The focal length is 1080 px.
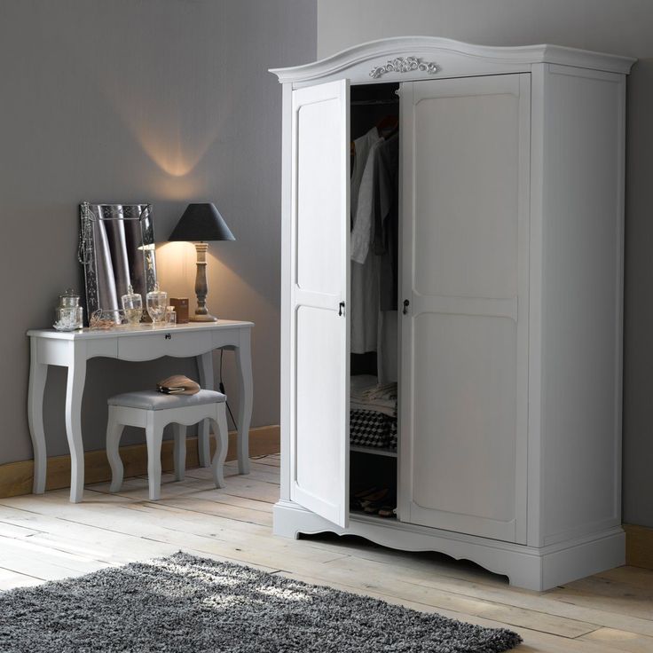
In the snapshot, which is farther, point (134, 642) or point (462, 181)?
point (462, 181)

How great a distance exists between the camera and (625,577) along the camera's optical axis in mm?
3865

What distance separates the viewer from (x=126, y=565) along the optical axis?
12.6 ft

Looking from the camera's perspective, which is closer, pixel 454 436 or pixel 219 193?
pixel 454 436

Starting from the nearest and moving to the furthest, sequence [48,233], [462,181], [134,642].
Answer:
1. [134,642]
2. [462,181]
3. [48,233]

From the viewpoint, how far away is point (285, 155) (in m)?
4.31

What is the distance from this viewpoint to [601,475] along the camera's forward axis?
13.0 ft

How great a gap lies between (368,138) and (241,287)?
80.2 inches

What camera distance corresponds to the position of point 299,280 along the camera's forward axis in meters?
4.26

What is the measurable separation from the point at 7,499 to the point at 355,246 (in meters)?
2.14

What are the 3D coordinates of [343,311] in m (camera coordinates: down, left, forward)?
(-0.05, -0.06, 3.87)

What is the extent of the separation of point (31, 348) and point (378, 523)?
199 cm

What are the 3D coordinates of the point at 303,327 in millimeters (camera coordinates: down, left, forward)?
(5, 88, 4230)

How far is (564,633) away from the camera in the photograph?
3244mm

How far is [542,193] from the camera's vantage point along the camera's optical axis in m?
3.64

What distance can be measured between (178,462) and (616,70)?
2.92 m

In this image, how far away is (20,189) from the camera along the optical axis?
5.10 m

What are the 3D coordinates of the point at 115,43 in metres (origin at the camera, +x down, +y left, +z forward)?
(-1.43, 1.06, 5.46)

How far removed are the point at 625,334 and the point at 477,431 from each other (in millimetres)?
684

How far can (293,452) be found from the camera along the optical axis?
4.35 metres

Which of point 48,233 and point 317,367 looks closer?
point 317,367

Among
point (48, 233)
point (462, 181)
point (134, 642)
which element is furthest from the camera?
point (48, 233)

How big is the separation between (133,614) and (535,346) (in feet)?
5.19
